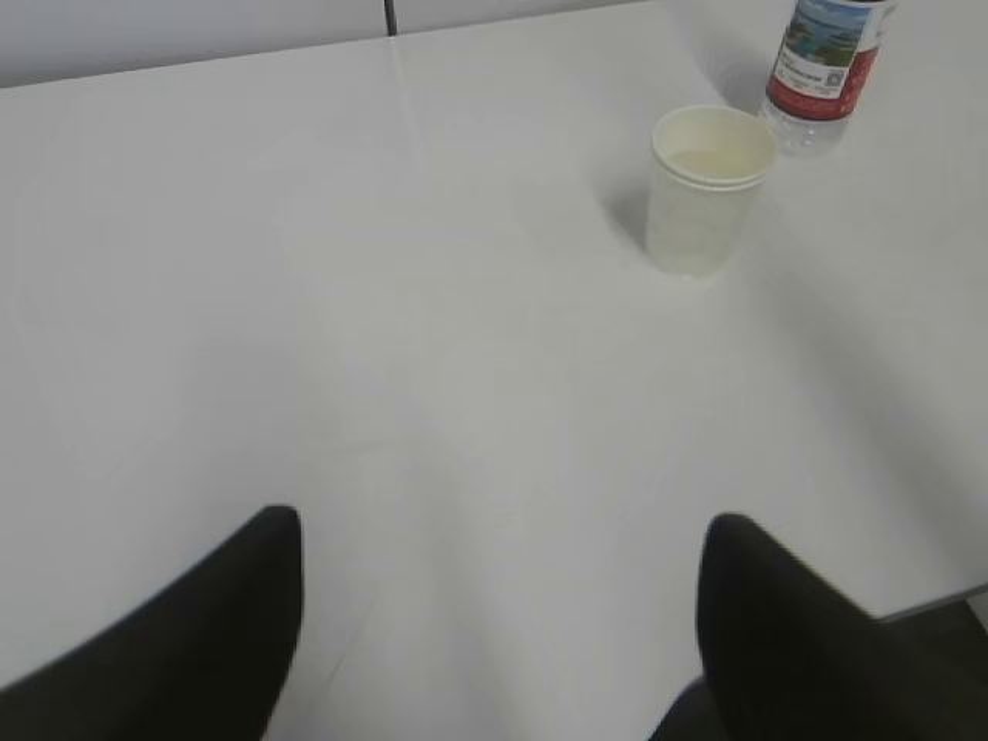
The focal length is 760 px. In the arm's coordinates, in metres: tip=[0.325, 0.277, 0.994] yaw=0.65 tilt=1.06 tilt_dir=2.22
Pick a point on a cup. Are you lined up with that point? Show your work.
Cup: at (706, 190)
Going straight down, the gripper lands: below the image
Gap right in the image: about 0.113 m
Gap up in the image: about 0.284 m
Image right, in the arm's axes = (cos(yaw), sin(yaw)) = (cos(0.65), sin(0.65)) = (0.796, 0.605)
Image up, in the arm's axes = (-sin(yaw), cos(yaw)) = (-0.605, 0.796)
Move = gap right * image right + gap up * image up = 0.113 * (0.796, 0.605) + 0.284 * (-0.605, 0.796) = (-0.082, 0.294) m
Target = tip + move = (0.325, 0.277) + (-0.082, 0.294) = (0.243, 0.571) m
Distance to move = sqrt((-0.082)^2 + 0.294^2) = 0.305 m
Lined up (within 0.02 m)? 0.305 >= 0.02, so no
